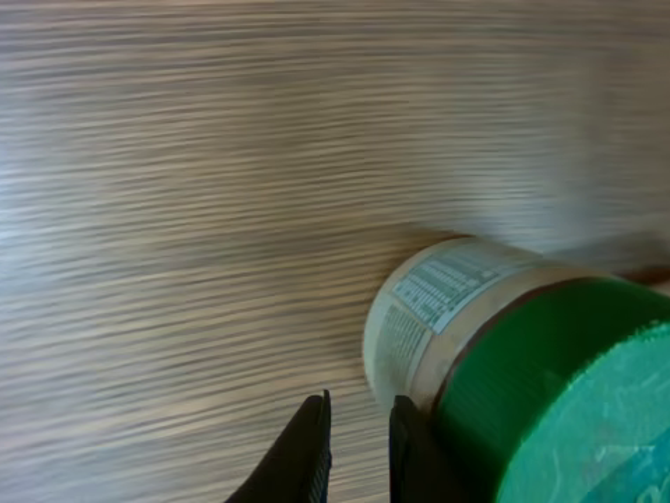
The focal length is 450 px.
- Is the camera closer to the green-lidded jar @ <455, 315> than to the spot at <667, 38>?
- yes
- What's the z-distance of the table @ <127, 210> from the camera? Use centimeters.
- roughly 13.1 cm
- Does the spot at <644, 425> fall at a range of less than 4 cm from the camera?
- no
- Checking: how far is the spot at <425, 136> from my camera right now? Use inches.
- roughly 5.6 in
